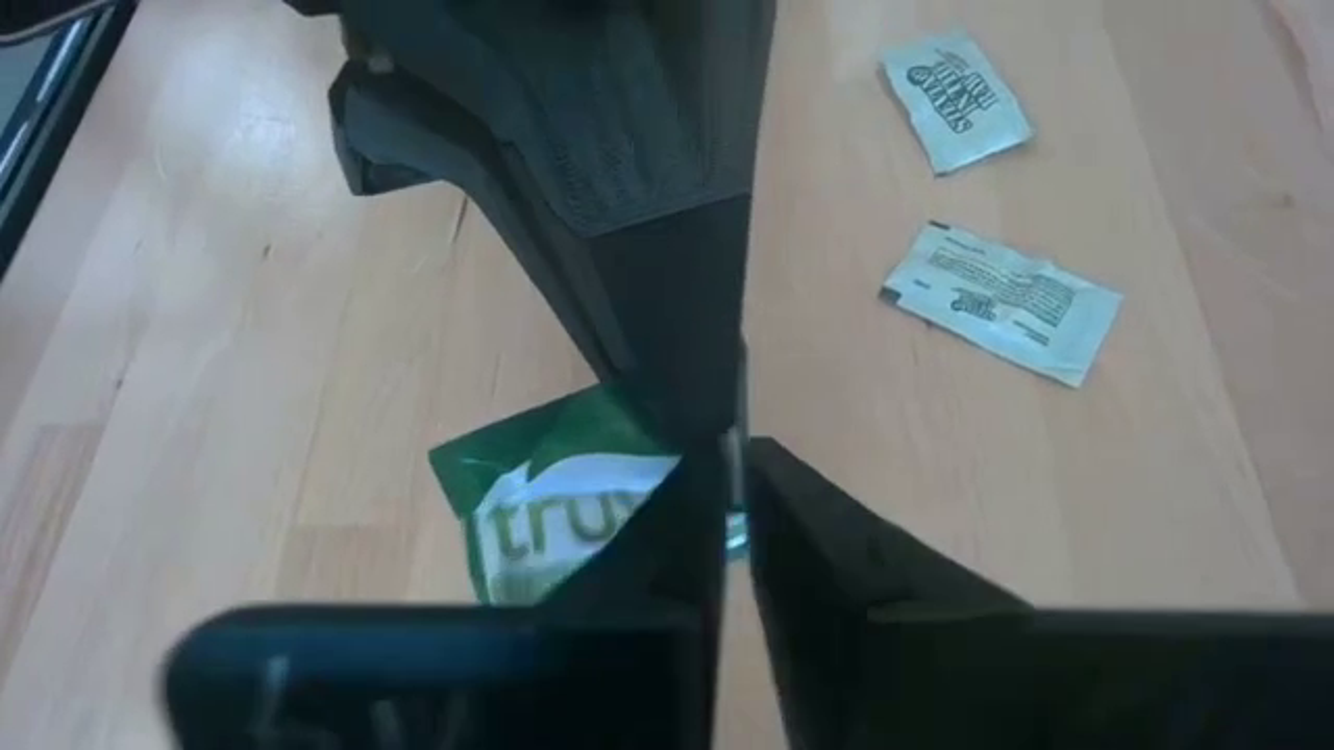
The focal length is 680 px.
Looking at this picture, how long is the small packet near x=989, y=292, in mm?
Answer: roughly 60 millimeters
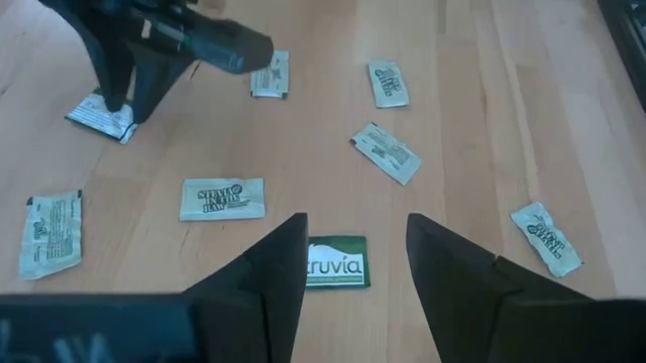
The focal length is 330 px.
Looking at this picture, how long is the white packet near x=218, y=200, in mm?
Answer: roughly 62 millimeters
